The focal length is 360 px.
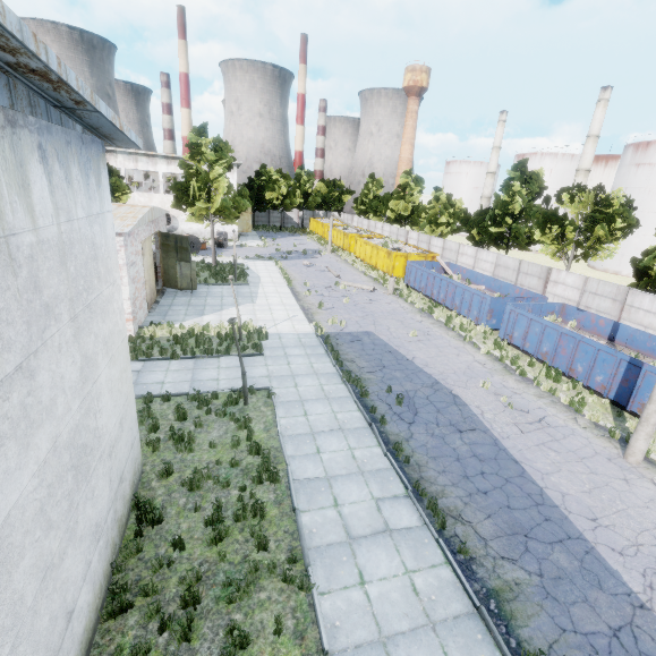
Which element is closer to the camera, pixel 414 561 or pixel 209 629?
pixel 209 629

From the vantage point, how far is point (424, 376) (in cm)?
1624

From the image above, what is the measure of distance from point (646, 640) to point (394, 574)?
4768 millimetres

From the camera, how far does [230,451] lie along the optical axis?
10.9m

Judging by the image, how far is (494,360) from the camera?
18.4 meters

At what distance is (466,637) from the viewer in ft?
21.8

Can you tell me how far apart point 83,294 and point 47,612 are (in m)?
4.39

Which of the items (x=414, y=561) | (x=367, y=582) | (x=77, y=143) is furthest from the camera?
(x=414, y=561)

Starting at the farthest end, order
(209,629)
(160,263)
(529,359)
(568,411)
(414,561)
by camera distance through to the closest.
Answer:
1. (160,263)
2. (529,359)
3. (568,411)
4. (414,561)
5. (209,629)

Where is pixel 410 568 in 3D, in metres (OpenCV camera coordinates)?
(1.80, 5.17, 7.83)

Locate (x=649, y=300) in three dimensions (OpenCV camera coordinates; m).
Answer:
(17.80, -1.52, 19.30)

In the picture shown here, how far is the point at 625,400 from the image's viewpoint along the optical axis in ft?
47.1

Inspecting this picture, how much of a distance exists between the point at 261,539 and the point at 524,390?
505 inches

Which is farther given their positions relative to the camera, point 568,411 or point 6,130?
point 568,411

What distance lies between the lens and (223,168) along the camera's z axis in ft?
98.9

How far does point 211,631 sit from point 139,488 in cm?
413

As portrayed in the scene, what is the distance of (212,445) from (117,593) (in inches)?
166

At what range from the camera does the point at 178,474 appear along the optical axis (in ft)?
32.7

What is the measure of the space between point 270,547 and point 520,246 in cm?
3343

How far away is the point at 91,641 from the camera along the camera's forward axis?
626 cm

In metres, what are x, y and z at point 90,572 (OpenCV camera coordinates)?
(-3.93, 4.05, 6.24)

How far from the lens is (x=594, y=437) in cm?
1270
